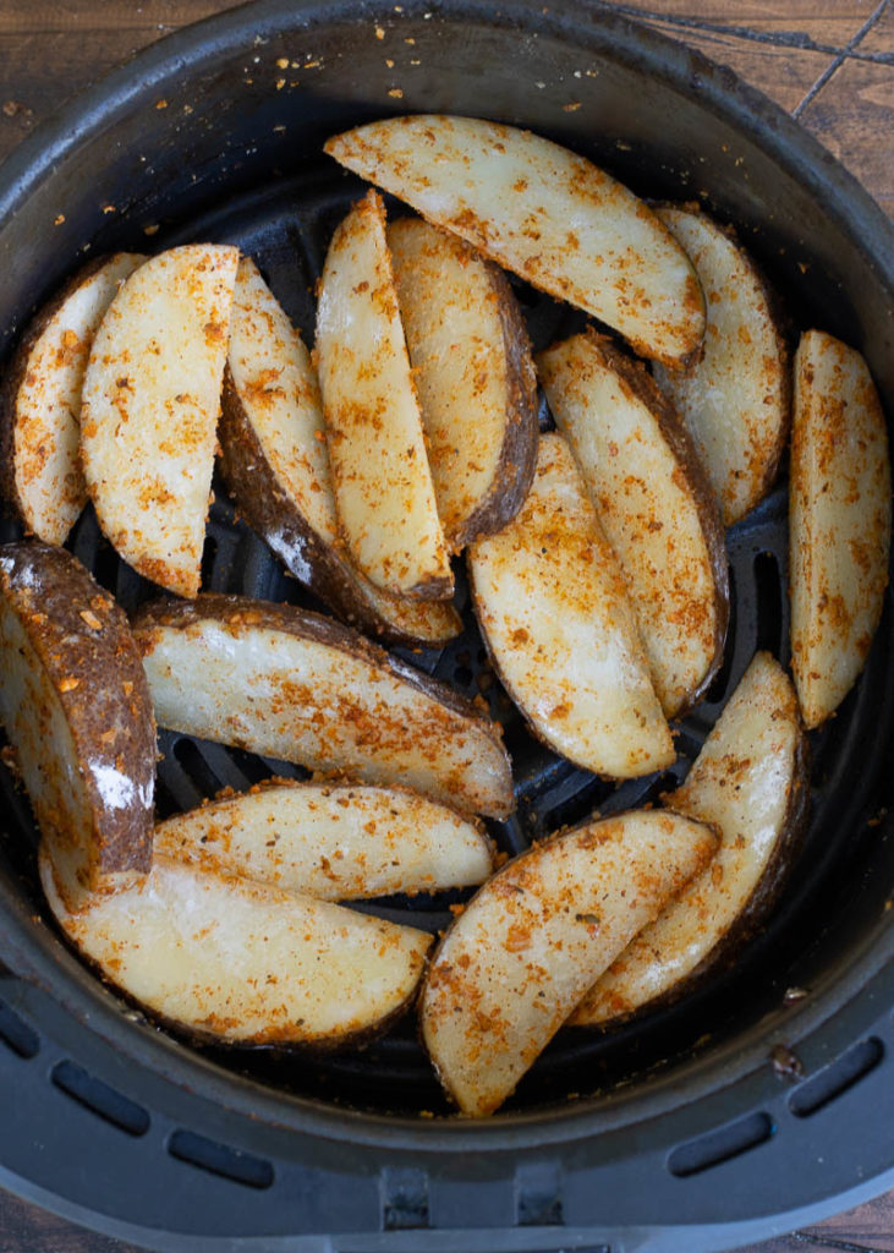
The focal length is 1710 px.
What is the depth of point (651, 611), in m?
0.423
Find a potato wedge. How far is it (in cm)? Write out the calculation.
Pixel: (377, 416)
Edges: (355, 206), (404, 592)
Size in pixels = sqrt((404 - 355)**2 + (592 - 206)**2) = 389 px
Physical size ~ 9.3 cm
Depth = focal length * physical size / size in pixels = 1710 * 9.3 / 389 = 40.9 cm
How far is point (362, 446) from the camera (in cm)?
40.8
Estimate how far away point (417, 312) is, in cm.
41.9
